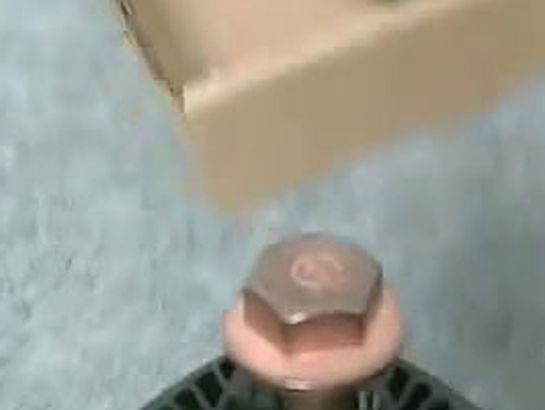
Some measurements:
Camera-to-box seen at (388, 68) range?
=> Depth: 28.8 cm.
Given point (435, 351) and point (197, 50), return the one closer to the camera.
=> Point (435, 351) is closest.
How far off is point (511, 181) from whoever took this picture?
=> Somewhere near 31.8 cm.
